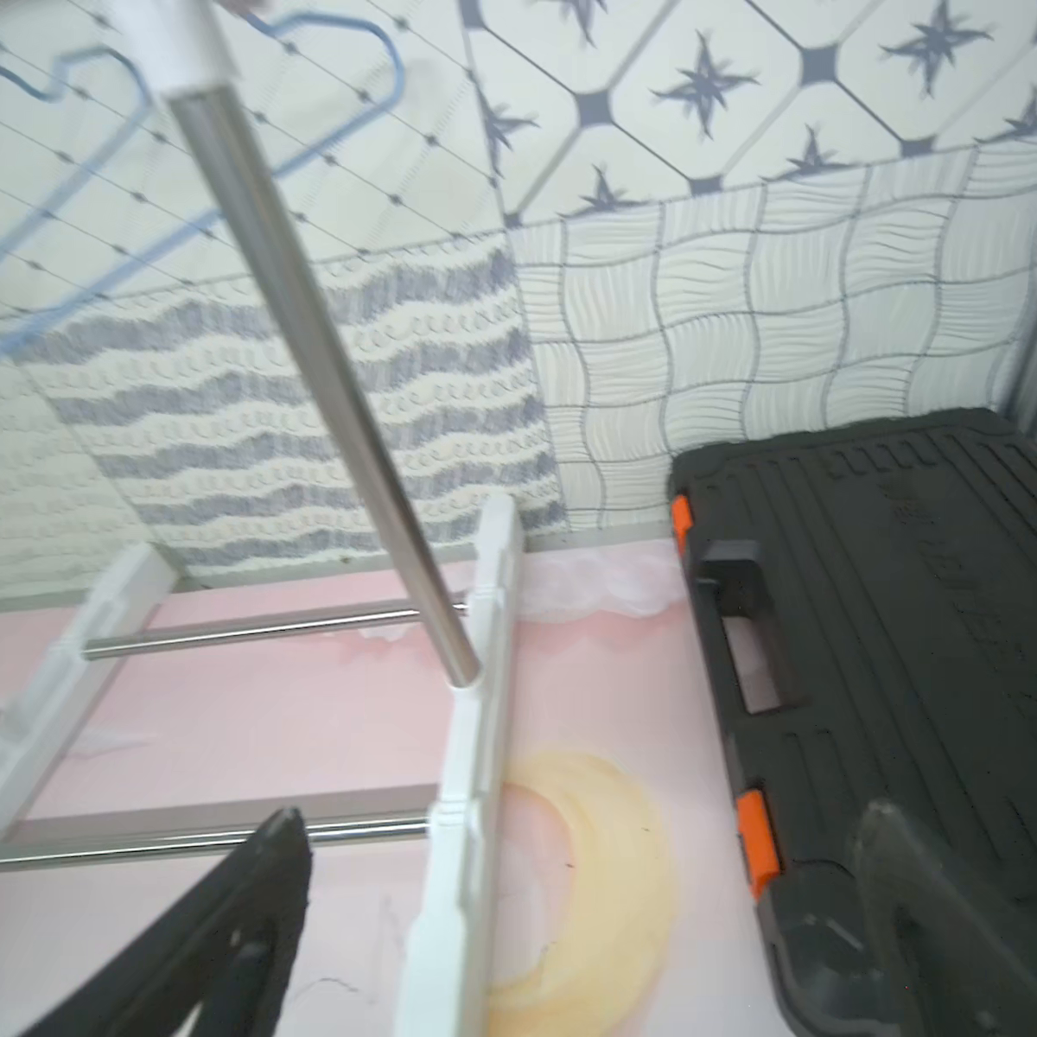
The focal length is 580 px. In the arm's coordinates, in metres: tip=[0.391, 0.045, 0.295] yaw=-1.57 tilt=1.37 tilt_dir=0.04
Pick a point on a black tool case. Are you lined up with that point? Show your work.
Black tool case: at (1015, 671)
Going straight down, the gripper lands: below the picture
Error right in the picture: about 0.210 m
Error up in the picture: about 0.159 m
Picture right, in the arm's axes = (cos(yaw), sin(yaw)) = (cos(-1.57), sin(-1.57)) = (0.001, -1.000)
Picture up, in the arm's axes = (-sin(yaw), cos(yaw)) = (1.000, 0.001)
Move = error right * picture right + error up * picture up = 0.210 * (0.001, -1.000) + 0.159 * (1.000, 0.001) = (0.159, -0.210) m
Target = tip + move = (0.391, 0.045) + (0.159, -0.210) = (0.550, -0.165) m
Length of the move = sqrt(0.159^2 + (-0.210)^2) = 0.263 m
Lined up (within 0.02 m)? 0.263 >= 0.02, so no
